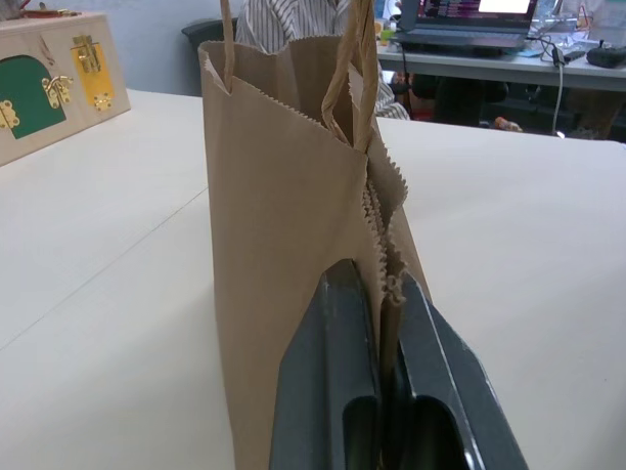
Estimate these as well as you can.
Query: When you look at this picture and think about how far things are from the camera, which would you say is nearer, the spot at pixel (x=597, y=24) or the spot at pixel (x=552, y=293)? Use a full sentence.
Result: When the spot at pixel (x=597, y=24) and the spot at pixel (x=552, y=293) are compared by distance to the camera, the closer is the spot at pixel (x=552, y=293).
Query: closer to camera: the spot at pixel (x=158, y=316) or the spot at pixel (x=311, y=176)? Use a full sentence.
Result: Of the spot at pixel (x=158, y=316) and the spot at pixel (x=311, y=176), the lower depth value goes to the spot at pixel (x=311, y=176).
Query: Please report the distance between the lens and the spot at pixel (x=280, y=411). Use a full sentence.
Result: From the lens, the spot at pixel (x=280, y=411) is about 5.8 centimetres away.
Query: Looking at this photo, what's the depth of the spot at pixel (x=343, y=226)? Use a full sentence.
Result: The spot at pixel (x=343, y=226) appears at a camera distance of 8.7 centimetres.
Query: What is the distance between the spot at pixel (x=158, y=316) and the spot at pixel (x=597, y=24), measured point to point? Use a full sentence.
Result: Between the spot at pixel (x=158, y=316) and the spot at pixel (x=597, y=24), the distance is 133.7 centimetres.
